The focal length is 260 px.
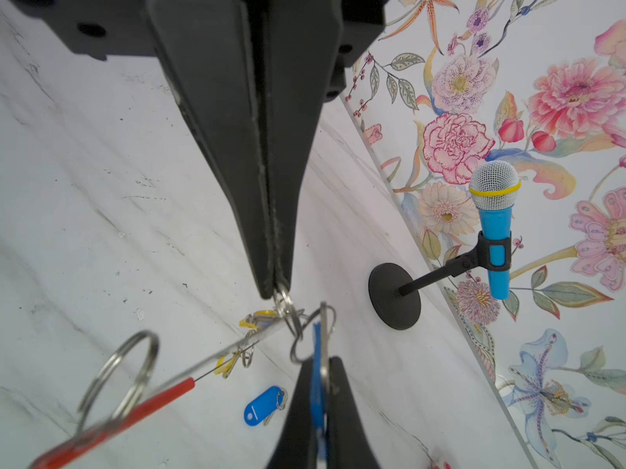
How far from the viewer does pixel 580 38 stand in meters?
0.379

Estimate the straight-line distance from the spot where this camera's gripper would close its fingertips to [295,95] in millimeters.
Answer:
85

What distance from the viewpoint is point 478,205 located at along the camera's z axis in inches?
12.49

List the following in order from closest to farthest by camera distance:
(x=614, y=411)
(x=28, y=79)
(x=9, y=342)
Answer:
1. (x=9, y=342)
2. (x=28, y=79)
3. (x=614, y=411)

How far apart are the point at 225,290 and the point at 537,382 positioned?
599 mm

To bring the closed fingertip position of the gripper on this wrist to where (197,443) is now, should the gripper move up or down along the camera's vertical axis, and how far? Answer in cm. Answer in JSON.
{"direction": "down", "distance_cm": 15.3}

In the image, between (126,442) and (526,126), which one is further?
(526,126)

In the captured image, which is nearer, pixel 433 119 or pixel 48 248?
pixel 48 248

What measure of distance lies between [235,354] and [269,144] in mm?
311

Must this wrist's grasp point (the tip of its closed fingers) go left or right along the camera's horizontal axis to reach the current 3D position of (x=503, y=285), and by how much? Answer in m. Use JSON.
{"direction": "right", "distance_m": 0.253}

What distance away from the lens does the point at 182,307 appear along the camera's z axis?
32.3cm

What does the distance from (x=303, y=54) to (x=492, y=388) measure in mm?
679

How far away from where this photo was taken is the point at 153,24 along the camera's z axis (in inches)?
2.06

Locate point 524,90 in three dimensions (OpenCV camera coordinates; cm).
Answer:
(37.3, -23.9, 44.2)

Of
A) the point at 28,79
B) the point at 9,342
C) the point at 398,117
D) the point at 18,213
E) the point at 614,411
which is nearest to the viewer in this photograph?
the point at 9,342

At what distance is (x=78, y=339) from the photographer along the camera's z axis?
0.270 m

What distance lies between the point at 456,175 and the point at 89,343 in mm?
645

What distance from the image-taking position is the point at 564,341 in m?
0.463

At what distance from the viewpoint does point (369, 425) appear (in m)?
0.371

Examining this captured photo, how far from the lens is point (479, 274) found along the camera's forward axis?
0.553 meters

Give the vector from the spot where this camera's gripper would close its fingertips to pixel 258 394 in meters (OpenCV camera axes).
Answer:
(-0.067, 0.132, 0.227)

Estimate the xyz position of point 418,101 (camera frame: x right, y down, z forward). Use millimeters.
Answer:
(246, -292, 594)

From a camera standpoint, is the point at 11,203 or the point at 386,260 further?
the point at 386,260

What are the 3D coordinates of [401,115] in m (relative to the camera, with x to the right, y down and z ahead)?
(0.220, -0.277, 0.633)

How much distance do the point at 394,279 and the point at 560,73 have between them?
41.7 centimetres

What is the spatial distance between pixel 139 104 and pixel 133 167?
11.6cm

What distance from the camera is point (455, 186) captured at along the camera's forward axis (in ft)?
1.845
